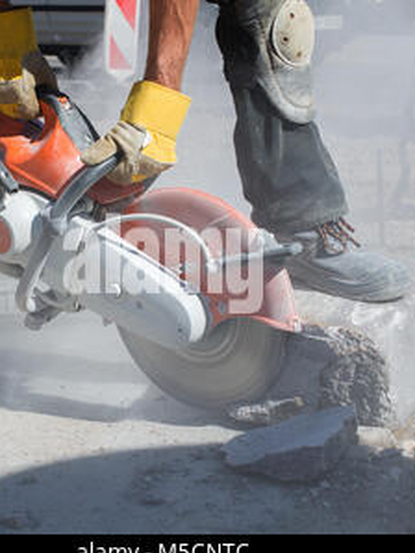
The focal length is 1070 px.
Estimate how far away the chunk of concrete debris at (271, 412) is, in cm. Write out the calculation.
Opposite edges: (230, 420), (305, 404)
True span ≈ 19.3 cm
Span in pixels = √((305 − 230)² + (420 − 404)²) = 77 px
Distance = focal length × true span ÷ span in pixels = 1070 × 19.3 ÷ 77 = 268.2 cm
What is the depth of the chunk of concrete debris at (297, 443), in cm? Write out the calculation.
Opposite edges: (225, 463), (357, 423)
True span ≈ 31.6 cm
Span in pixels = √((357 − 225)² + (463 − 423)²) = 138 px
Distance = focal length × true span ÷ span in pixels = 1070 × 31.6 ÷ 138 = 245.0 cm
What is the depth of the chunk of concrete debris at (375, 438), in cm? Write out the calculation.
Opposite edges: (358, 438), (397, 440)
True span ≈ 9.4 cm
Span in pixels = √((397 − 358)² + (440 − 438)²) = 39 px
Distance = focal length × true span ÷ span in pixels = 1070 × 9.4 ÷ 39 = 257.9 cm
